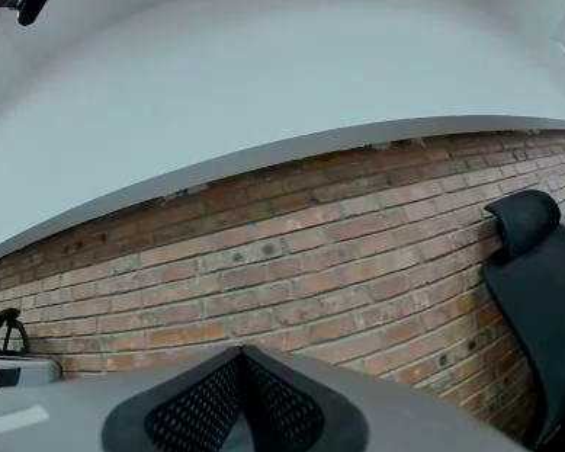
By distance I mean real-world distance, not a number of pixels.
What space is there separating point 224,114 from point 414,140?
63.4cm

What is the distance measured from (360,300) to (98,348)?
770 millimetres

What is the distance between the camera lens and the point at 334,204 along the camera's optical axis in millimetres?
621

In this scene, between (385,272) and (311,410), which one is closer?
(311,410)

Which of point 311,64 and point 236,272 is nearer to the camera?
point 236,272

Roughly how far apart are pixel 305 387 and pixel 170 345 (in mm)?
568

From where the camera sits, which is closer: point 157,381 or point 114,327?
point 157,381

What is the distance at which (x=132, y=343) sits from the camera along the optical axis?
0.47 metres

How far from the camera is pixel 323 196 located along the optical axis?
62.9cm

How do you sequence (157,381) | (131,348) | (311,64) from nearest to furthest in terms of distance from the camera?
(157,381), (131,348), (311,64)

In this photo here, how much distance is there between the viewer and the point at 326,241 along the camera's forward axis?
1.916 feet

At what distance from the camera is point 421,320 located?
0.51 metres

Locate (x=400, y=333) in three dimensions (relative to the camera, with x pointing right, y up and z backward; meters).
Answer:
(0.307, -0.266, -0.502)

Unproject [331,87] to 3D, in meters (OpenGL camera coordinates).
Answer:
(0.153, 0.402, -0.595)

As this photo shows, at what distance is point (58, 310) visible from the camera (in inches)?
19.15

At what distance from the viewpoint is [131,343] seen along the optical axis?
0.47m

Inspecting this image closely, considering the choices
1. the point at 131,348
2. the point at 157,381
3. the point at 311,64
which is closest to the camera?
the point at 157,381

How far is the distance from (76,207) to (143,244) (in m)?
0.23

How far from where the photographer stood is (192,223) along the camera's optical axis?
23.62 inches

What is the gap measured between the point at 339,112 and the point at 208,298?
0.60 m

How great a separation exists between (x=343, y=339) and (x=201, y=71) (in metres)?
0.93

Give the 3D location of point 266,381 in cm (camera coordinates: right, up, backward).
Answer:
(-0.5, -6.7, -8.2)

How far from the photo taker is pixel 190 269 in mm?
554
